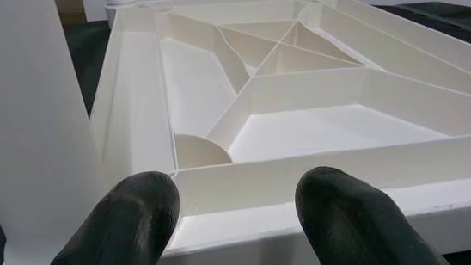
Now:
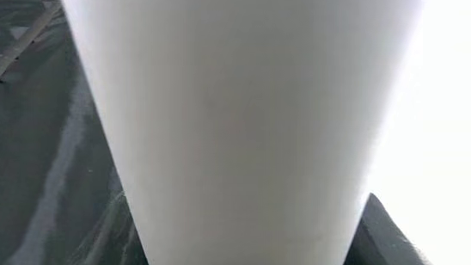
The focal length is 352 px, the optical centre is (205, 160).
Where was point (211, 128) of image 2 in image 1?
out of view
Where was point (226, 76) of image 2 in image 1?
out of view
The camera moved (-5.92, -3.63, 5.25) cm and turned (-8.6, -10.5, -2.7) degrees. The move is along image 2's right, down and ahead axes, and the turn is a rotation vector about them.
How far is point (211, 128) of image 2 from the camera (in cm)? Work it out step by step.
Same point in image 1: out of view, so can't triangulate
Depth by eye ≈ 4.8 cm
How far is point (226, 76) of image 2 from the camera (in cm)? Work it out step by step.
Same point in image 1: out of view, so can't triangulate
Depth by eye ≈ 4.3 cm
